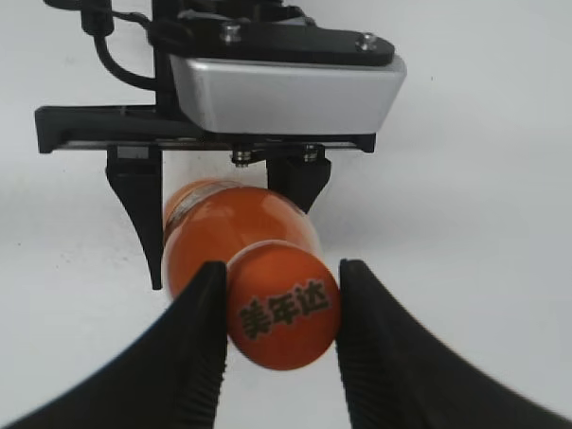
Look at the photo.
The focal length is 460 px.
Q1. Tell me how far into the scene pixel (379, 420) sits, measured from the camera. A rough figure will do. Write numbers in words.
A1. Seventy-nine millimetres

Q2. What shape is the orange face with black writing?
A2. Round, like a disc

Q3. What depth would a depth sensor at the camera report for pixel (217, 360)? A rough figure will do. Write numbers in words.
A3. One hundred three millimetres

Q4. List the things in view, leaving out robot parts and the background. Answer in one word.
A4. Bottle

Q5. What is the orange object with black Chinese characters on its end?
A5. It is a bottle seen from its cap end.

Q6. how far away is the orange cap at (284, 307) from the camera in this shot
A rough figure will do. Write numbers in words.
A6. One hundred ten millimetres

